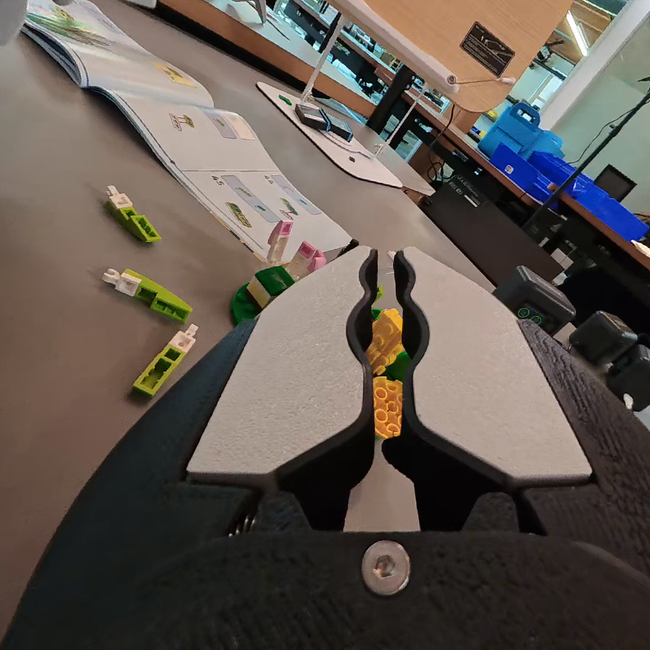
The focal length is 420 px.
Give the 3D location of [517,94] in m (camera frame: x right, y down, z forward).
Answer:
(2.016, -2.420, 3.840)

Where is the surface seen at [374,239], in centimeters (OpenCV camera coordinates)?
(5.3, -9.0, 41.3)

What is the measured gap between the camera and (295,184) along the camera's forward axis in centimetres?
40.1

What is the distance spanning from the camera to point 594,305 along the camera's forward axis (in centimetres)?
157.6

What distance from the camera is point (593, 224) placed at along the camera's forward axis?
4.741 feet

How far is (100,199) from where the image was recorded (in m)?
0.24

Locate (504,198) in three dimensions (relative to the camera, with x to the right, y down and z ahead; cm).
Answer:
(84.4, -60.2, 178.7)

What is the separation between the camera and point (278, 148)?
17.66 inches

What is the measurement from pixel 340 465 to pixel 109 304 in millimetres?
155

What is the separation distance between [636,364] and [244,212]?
474mm

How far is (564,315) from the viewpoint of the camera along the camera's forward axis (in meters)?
0.41

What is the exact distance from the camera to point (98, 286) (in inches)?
7.80

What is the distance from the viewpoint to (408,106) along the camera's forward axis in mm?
2084

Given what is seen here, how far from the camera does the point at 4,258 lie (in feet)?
0.60
